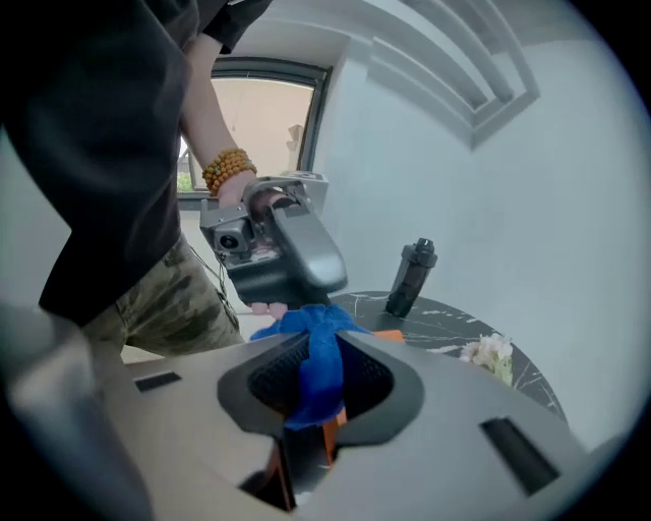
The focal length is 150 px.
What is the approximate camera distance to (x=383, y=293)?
19.44 inches

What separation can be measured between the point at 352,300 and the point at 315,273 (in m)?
0.37

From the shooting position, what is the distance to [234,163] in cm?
17.1

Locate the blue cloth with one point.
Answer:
[319,361]

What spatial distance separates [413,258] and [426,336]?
0.20 metres

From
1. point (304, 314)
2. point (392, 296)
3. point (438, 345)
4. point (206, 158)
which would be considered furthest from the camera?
point (392, 296)

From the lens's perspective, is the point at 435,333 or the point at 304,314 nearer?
the point at 304,314

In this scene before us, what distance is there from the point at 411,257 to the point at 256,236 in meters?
0.33

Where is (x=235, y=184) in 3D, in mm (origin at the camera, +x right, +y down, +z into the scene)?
(-119, -97, 172)

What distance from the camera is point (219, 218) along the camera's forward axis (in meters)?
0.13

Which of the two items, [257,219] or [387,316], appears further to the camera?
[387,316]

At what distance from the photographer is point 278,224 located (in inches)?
4.23

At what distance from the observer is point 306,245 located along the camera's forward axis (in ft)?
0.31

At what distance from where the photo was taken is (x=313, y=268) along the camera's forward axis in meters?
0.09

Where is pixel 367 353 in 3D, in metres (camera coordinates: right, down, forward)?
(0.023, 0.053, 0.076)

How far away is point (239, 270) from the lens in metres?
0.14

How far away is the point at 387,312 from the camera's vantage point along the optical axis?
1.310 ft

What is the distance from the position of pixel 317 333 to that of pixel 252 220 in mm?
120
